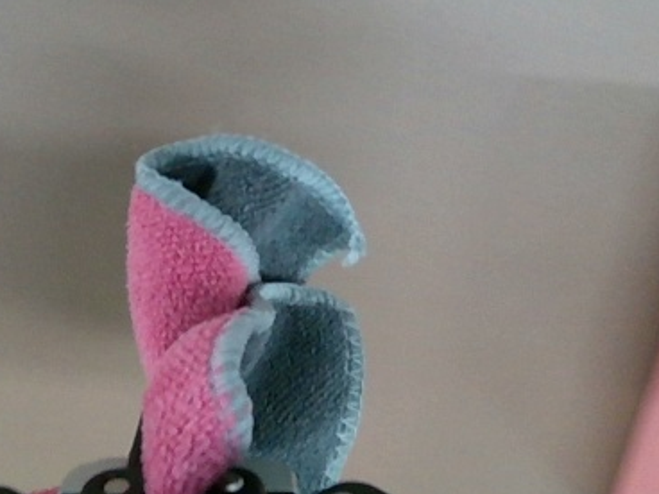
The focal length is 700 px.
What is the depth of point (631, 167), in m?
0.369
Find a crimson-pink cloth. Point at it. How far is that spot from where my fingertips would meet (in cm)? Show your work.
Where the fingertips would meet: pixel (191, 425), depth ~ 16.4 cm
Crimson-pink cloth: pixel (235, 335), depth ~ 12.7 cm
Ahead = object depth - fingertip depth = 12.7 - 16.4 = -3.7 cm
Right of the fingertips ~ 1.0 cm
Down from the fingertips ~ -3.0 cm
Straight-line distance = sqrt(ahead**2 + right**2 + down**2) = sqrt((-3.7)**2 + 1.0**2 + (-3.0)**2) = 4.9 cm
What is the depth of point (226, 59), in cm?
36.6
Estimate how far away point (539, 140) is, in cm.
36.8
